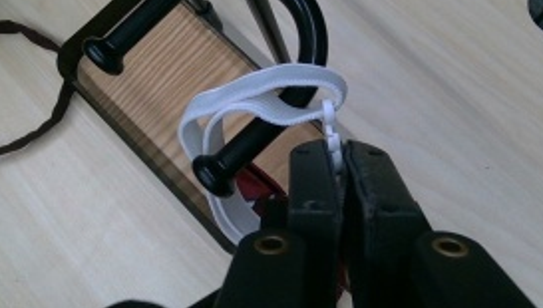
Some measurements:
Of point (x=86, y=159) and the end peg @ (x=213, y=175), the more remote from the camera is point (x=86, y=159).
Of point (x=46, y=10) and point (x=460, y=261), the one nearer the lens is point (x=460, y=261).
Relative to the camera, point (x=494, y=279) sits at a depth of 60 millimeters.
